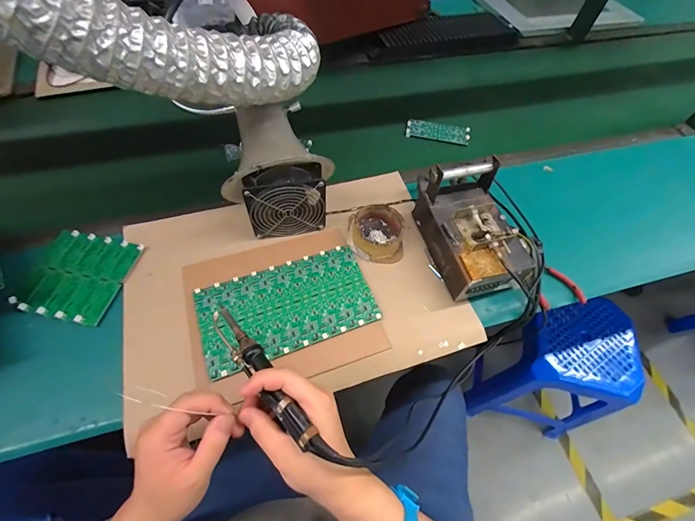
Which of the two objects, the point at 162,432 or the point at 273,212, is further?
the point at 273,212

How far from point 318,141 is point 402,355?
46.6 cm

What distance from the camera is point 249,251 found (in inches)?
21.65

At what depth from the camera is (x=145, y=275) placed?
520 millimetres

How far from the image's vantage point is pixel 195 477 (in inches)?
11.98

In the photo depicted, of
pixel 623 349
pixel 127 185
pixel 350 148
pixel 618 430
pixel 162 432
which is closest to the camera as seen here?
pixel 162 432

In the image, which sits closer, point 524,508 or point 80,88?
point 80,88

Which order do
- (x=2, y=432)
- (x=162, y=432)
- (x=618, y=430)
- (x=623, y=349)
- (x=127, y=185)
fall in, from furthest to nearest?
(x=618, y=430) → (x=623, y=349) → (x=127, y=185) → (x=2, y=432) → (x=162, y=432)

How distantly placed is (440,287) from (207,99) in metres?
0.418

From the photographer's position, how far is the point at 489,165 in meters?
0.517

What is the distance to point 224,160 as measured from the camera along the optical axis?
661 millimetres

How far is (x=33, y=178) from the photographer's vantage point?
2.062 feet

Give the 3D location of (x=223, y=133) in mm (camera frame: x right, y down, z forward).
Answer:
(-249, -256, 673)

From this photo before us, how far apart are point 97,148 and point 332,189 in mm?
484

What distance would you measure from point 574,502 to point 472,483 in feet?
0.982

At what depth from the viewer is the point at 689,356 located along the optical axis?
125.3 centimetres

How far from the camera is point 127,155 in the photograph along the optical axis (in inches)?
26.40

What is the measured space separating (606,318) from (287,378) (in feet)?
3.038

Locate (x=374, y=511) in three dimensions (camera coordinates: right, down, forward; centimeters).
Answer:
(2.6, 23.8, 31.6)

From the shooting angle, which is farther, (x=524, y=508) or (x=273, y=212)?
(x=524, y=508)

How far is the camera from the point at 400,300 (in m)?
0.521

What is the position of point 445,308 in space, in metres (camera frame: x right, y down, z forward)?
(0.153, 0.074, 0.519)

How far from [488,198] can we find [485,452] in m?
1.026
